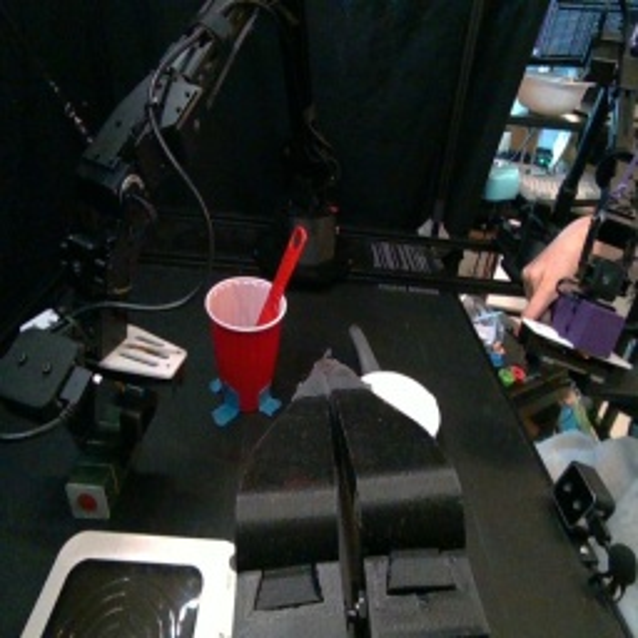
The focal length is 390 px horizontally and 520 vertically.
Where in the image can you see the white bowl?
[399, 402]

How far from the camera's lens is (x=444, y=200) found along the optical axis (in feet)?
3.173

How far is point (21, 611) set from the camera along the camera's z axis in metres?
0.349

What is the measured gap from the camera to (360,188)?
96.1cm

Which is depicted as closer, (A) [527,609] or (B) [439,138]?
(A) [527,609]

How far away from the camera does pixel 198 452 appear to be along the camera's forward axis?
483 mm

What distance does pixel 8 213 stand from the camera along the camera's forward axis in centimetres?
59.6

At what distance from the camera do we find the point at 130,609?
1.118 feet

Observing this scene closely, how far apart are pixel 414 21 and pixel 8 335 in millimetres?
862

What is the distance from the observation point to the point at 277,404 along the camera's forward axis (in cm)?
54.7

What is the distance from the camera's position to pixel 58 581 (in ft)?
1.132

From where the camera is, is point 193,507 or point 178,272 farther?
point 178,272

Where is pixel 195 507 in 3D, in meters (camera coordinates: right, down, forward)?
(-0.139, 0.155, 0.434)

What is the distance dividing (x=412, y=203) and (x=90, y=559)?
85.8 cm

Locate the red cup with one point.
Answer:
(245, 332)

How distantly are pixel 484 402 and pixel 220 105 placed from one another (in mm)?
722

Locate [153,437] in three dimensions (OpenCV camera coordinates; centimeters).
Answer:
(-21.1, 11.0, 49.2)

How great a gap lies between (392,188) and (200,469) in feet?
2.307

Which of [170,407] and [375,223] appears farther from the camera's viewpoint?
[375,223]
